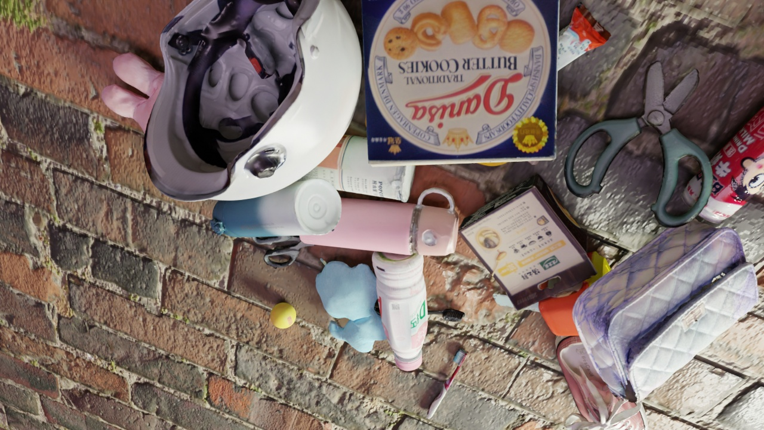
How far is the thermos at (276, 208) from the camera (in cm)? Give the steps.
Edge pixels: (212, 211), (342, 207)
True size across the line of sight ≈ 16.1 cm
Size in pixels = √((342 - 212)² + (211 - 207)²) = 130 px
Focal length ≈ 550 px
Depth = focal length · true size / size in pixels = 550 · 16.1 / 130 = 68.1 cm
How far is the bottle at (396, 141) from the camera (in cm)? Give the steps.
Edge pixels: (366, 142), (537, 162)
True size across the line of sight ≈ 18.6 cm
Size in pixels = √((537 - 366)² + (162 - 142)²) = 172 px
Depth = focal length · true size / size in pixels = 550 · 18.6 / 172 = 59.5 cm
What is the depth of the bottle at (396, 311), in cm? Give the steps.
Edge pixels: (397, 254), (407, 371)
True size across the line of sight ≈ 16.3 cm
Size in pixels = √((407 - 397)² + (371 - 254)²) = 117 px
Depth = focal length · true size / size in pixels = 550 · 16.3 / 117 = 76.6 cm
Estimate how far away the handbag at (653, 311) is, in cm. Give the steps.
Edge pixels: (590, 361), (741, 243)
True size across the line of sight ≈ 20.8 cm
Size in pixels = √((741 - 590)² + (361 - 243)²) = 192 px
Depth = focal length · true size / size in pixels = 550 · 20.8 / 192 = 59.6 cm
